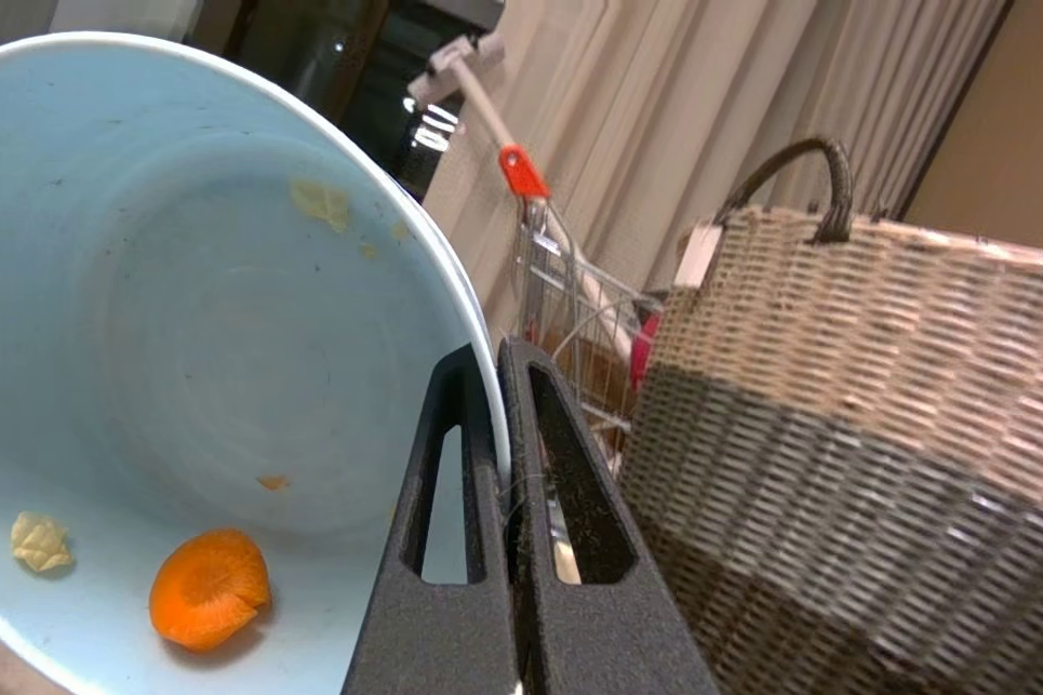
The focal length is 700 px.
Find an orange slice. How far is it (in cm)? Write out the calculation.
Pixel: (211, 586)
Opposite edges: (155, 628), (261, 552)
Span in pixels = √((261 − 155)² + (628 − 552)²) = 130 px
True span ≈ 2.6 cm
Depth = focal length × true span / span in pixels = 700 × 2.6 / 130 = 14.0 cm
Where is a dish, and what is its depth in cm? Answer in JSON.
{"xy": [122, 325], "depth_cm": 16.2}
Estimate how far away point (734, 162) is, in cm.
150.0
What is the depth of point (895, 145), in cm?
157.3
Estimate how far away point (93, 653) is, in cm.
13.8
